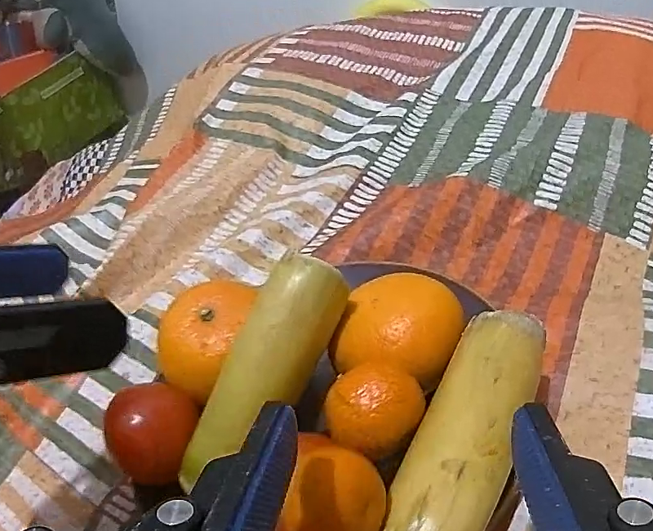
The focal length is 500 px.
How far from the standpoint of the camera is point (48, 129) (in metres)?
1.331

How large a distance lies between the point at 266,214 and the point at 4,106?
50.96 inches

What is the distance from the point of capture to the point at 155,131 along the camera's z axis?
0.556 metres

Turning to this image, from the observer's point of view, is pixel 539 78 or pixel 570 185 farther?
pixel 539 78

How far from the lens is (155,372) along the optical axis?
0.927 ft

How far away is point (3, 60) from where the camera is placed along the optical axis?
1.194 metres

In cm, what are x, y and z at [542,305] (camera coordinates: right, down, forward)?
(11.6, 2.1, 25.4)

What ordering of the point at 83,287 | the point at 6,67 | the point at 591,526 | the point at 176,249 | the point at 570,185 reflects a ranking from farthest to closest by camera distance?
the point at 6,67 → the point at 176,249 → the point at 83,287 → the point at 570,185 → the point at 591,526

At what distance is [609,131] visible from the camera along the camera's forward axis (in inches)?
13.08

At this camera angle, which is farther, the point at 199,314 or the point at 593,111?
the point at 593,111

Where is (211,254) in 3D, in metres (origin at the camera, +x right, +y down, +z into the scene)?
(-0.079, -0.008, 0.338)

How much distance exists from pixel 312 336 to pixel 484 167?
197 millimetres

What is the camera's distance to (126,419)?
203 mm

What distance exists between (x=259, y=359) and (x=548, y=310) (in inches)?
6.04

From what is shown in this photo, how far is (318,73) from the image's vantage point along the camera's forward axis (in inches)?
18.83

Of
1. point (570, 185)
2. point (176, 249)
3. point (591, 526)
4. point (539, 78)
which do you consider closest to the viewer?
point (591, 526)

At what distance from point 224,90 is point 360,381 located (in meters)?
0.392

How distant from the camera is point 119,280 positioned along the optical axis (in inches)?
13.98

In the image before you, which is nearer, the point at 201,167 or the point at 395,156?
the point at 395,156

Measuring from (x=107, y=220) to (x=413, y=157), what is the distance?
29.1cm

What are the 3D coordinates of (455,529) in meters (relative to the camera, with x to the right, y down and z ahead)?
(0.036, 0.078, 0.131)

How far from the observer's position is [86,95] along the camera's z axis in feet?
4.723

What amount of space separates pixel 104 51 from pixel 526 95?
4.717ft
